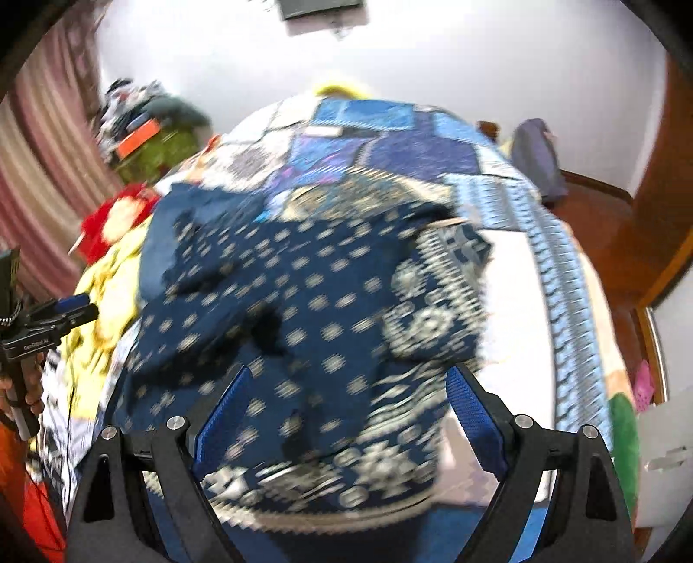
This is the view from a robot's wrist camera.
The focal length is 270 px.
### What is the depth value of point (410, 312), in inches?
Point (410, 312) sits about 8.8 inches away.

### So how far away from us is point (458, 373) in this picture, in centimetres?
Somewhere near 10.1 centimetres.

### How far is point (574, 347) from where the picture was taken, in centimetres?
18.6 centimetres from the camera.

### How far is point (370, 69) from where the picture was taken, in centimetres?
Roughly 100.2 centimetres from the viewpoint.

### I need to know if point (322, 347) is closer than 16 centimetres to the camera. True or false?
false

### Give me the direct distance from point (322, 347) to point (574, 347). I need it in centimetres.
Looks like 24.1 centimetres.

